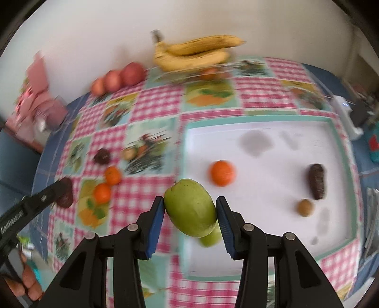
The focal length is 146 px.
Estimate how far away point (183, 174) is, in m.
0.20
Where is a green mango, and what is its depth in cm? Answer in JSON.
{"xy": [191, 207], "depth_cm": 10.2}
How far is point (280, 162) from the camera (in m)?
0.20
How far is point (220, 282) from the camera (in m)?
0.15
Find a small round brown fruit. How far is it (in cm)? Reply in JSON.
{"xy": [305, 207], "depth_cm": 14.5}
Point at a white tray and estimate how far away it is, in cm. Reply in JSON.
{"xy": [260, 187], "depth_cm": 19.3}
